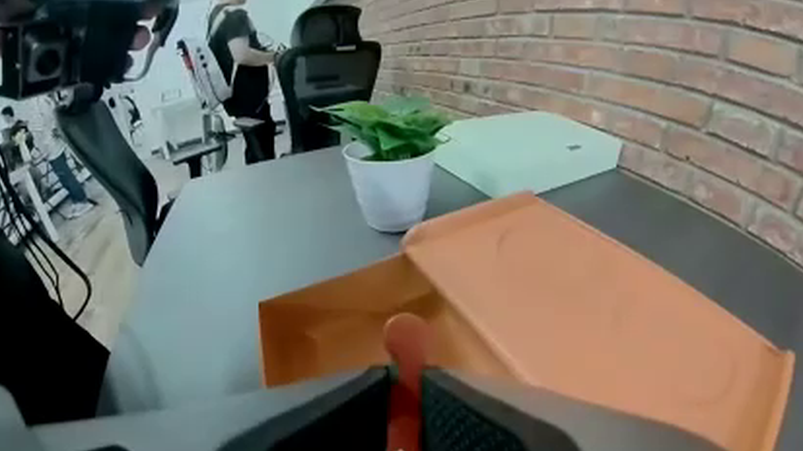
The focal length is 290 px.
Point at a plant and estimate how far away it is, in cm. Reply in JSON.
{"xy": [391, 129], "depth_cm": 31.1}
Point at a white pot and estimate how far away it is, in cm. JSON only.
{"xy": [391, 191], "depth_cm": 34.0}
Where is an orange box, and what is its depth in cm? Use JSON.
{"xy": [339, 312], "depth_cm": 23.9}
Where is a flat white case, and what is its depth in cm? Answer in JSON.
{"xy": [533, 148], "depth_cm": 46.1}
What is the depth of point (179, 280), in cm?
30.6
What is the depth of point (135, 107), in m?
2.794
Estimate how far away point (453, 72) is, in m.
0.977
